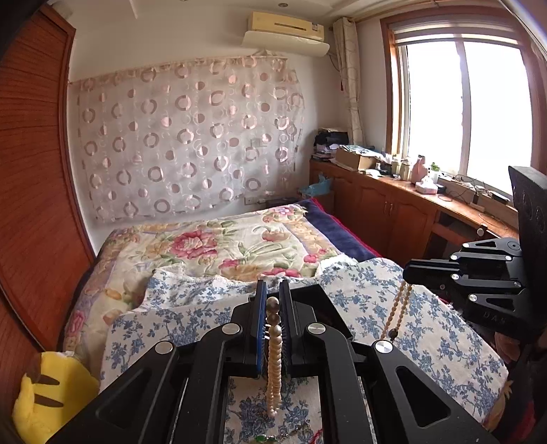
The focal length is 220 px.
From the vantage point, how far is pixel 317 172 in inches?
88.22

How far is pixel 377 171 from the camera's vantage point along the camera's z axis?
66.00 inches

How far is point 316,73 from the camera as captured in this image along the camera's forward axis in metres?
1.955

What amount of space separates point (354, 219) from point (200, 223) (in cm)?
128.5

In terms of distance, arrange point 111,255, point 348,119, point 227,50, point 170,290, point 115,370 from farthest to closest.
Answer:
point 348,119 > point 227,50 > point 111,255 > point 170,290 > point 115,370

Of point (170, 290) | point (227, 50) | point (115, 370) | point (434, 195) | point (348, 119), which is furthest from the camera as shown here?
point (348, 119)

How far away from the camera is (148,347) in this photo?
28.3cm

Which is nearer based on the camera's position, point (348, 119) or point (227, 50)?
point (227, 50)

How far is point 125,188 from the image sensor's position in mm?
1693

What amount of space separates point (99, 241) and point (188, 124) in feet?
4.916

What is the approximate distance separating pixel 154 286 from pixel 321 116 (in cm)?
226.8

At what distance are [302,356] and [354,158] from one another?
6.233 ft

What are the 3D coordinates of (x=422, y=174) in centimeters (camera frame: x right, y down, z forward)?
(112.0, -37.2, 132.6)

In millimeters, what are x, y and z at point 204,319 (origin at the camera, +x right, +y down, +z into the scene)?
(-128, 179, 356)

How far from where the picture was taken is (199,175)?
1.958 meters

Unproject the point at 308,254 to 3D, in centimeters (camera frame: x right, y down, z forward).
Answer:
(17.0, 16.0, 105.2)

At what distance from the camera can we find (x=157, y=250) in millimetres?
1081

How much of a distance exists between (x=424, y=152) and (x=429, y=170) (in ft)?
1.044

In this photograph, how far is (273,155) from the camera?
7.001 feet

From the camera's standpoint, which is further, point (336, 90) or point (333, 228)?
point (336, 90)

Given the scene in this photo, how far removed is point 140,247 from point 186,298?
58.9 cm

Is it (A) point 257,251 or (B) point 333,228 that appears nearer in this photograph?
(A) point 257,251

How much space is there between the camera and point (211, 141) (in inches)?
73.98
